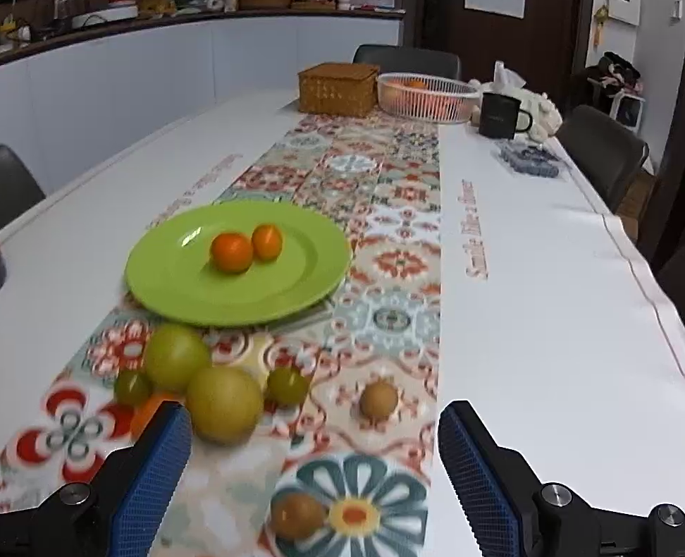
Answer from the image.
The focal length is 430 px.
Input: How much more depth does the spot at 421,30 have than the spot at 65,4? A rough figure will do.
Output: 85 cm
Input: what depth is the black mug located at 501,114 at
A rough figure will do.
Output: 84 cm
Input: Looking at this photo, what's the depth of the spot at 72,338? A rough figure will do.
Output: 33 cm
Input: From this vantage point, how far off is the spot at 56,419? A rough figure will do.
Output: 26 cm
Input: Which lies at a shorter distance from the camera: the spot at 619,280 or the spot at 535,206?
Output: the spot at 619,280
